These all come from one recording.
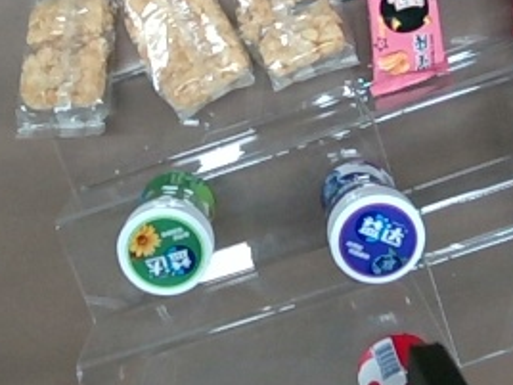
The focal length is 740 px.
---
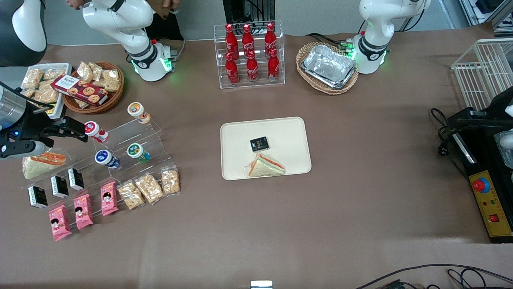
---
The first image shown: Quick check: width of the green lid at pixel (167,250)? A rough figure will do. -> Around 5 cm across.
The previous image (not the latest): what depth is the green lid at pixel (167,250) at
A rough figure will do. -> I'd estimate 43 cm.
